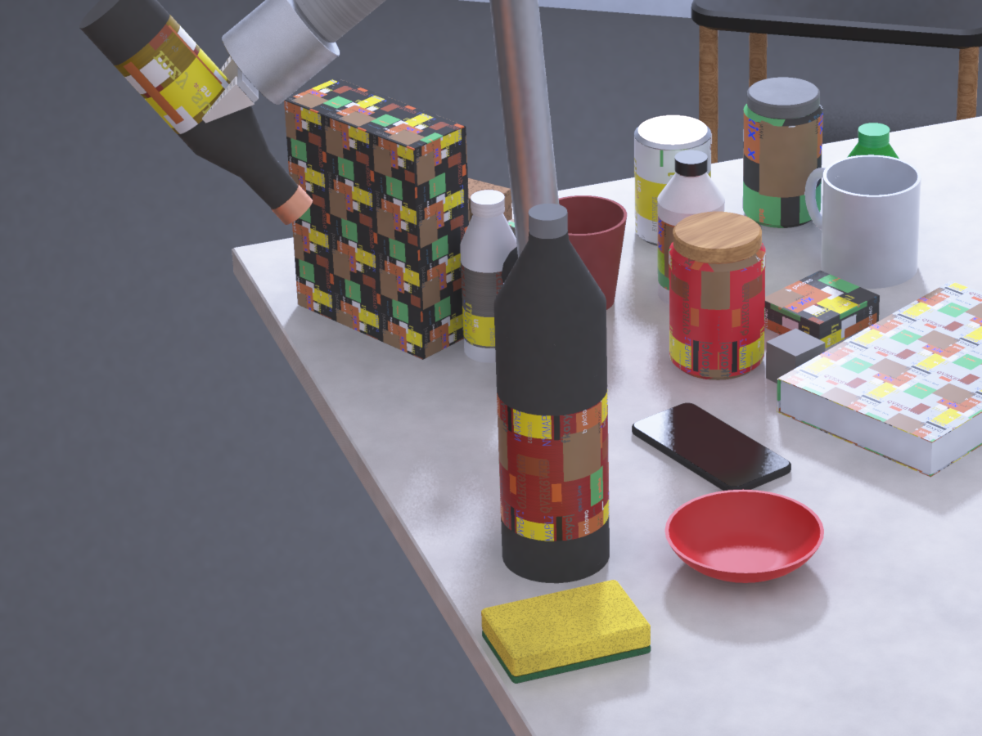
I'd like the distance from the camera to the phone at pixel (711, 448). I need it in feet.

The photo places the phone at pixel (711, 448) at a depth of 9.0ft.

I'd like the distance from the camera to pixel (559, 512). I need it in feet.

The photo places pixel (559, 512) at a depth of 8.4ft.

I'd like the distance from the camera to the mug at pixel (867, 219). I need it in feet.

The photo places the mug at pixel (867, 219) at a depth of 9.8ft.

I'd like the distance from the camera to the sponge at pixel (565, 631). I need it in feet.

The photo places the sponge at pixel (565, 631) at a depth of 8.1ft.

